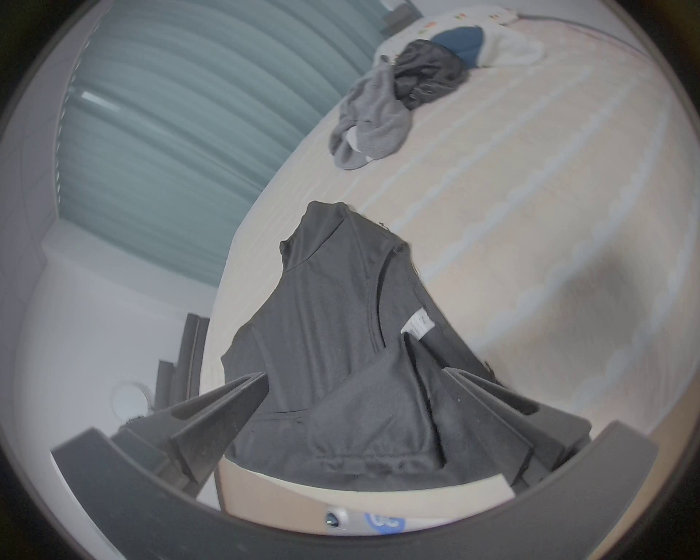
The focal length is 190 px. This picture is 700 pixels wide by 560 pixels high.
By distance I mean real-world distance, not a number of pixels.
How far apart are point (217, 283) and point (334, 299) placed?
2.726 meters

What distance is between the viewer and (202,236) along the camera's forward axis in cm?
167.5

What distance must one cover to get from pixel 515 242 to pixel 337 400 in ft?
0.731

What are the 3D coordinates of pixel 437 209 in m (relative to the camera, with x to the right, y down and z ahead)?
(0.095, -0.076, 0.186)

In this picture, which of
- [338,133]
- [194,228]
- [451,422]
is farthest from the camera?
[194,228]

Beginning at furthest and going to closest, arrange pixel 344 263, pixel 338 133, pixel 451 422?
pixel 338 133 > pixel 344 263 > pixel 451 422

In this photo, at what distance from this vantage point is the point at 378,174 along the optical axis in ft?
0.926

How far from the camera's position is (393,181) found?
9.86 inches

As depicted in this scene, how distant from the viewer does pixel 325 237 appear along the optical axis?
0.308 m

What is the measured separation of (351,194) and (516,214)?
254mm

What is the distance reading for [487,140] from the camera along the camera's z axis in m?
0.159

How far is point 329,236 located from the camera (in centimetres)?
30.4

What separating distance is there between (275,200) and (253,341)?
0.630 m

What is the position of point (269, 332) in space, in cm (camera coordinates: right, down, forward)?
(-15.2, 10.0, 33.8)

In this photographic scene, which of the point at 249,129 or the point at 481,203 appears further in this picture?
the point at 249,129

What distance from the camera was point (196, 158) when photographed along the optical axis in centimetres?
108.5

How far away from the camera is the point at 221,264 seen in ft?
6.718

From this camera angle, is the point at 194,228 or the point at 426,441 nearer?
the point at 426,441

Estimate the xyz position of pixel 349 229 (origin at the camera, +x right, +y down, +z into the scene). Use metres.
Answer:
(0.000, -0.074, 0.270)

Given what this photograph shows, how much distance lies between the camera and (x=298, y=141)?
1.203m

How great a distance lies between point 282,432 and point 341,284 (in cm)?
23.6

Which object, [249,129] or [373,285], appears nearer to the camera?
[373,285]

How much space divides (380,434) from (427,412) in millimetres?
49
